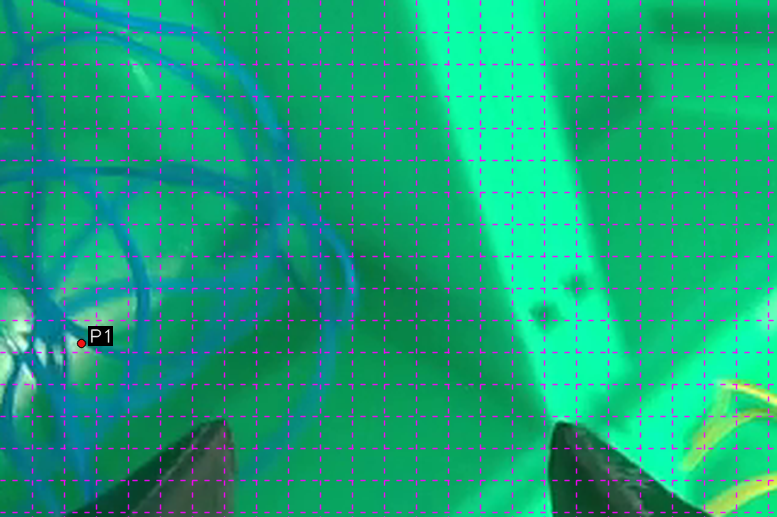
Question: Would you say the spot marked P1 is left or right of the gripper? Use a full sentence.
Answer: The spot marked P1 lies to the gripper's left.

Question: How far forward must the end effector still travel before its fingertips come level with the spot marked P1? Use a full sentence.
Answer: Along where the gripper points, the separation between its tips and the spot marked P1 is 0.048m.

